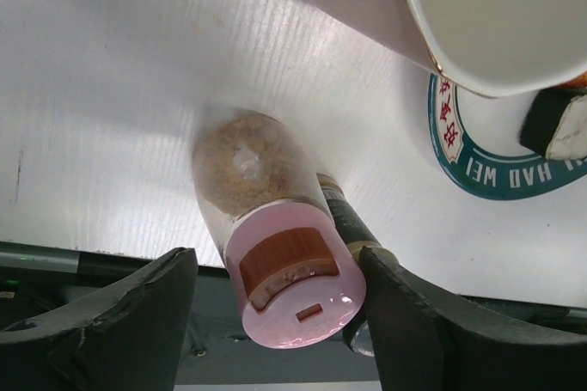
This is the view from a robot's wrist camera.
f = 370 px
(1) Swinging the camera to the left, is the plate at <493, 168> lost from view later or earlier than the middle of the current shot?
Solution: earlier
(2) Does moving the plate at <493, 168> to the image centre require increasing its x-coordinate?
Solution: no
